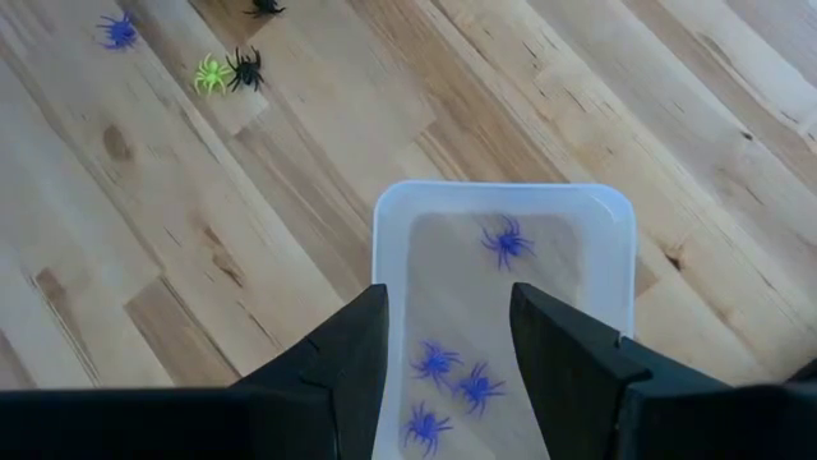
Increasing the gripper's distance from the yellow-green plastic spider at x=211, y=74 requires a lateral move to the right.
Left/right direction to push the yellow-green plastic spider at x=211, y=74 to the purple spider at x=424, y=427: right.
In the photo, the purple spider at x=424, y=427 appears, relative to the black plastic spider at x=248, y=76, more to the right.
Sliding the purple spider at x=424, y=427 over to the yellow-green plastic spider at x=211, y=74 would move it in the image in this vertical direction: up.
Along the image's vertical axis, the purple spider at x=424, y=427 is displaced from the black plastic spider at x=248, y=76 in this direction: down.
